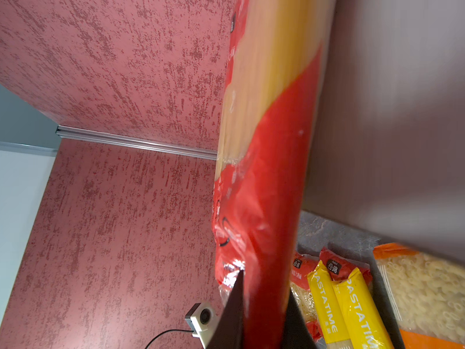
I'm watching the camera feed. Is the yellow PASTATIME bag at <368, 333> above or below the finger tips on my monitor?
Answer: below
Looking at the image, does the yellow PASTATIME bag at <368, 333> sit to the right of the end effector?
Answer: yes
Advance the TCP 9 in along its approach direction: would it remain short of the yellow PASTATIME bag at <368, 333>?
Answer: no
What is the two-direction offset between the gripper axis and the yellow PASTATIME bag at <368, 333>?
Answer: right: 8.5 in, down: 13.6 in
